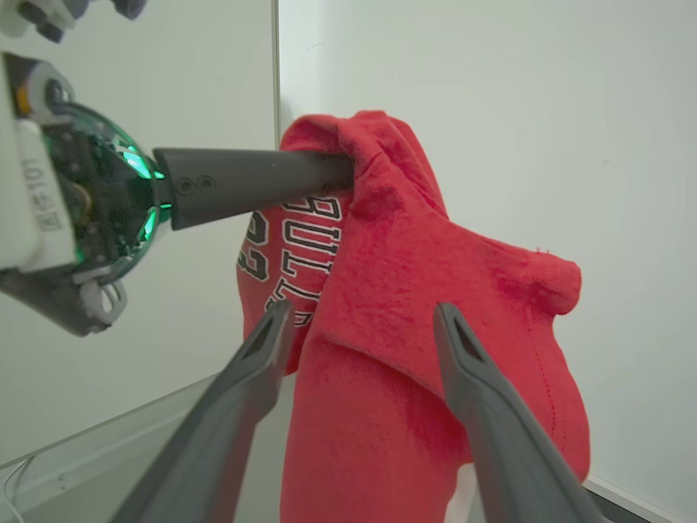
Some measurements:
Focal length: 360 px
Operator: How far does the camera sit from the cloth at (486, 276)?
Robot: about 13.3cm
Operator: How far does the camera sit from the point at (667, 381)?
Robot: about 48.5cm
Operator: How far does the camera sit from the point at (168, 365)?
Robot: about 73.2cm
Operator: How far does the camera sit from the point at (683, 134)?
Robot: about 43.6cm
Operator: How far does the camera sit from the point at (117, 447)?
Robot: about 62.3cm
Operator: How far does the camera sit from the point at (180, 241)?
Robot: about 71.1cm
